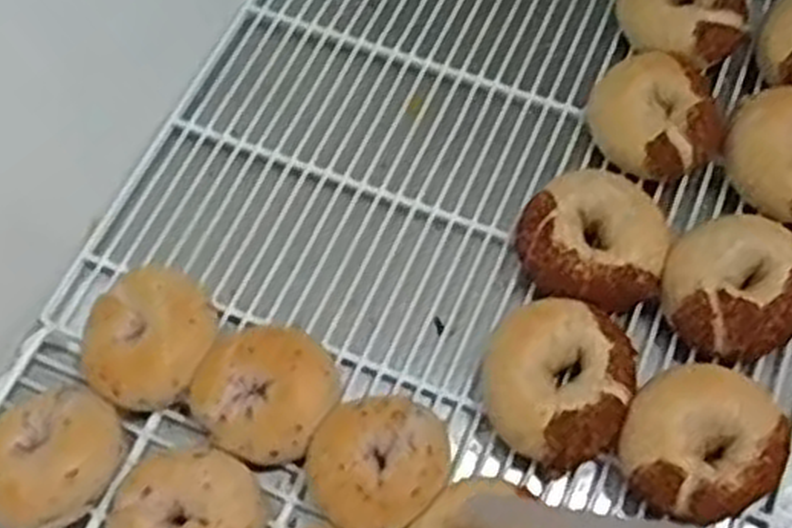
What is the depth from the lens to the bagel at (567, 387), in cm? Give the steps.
Edge pixels: (556, 298), (556, 477)
Physical size across the view: about 12.9 cm
Size in pixels = 477 - 298 = 179 px
Focal length: about 980 px
Distance from the camera = focal length * physical size / size in pixels = 980 * 12.9 / 179 = 70.6 cm
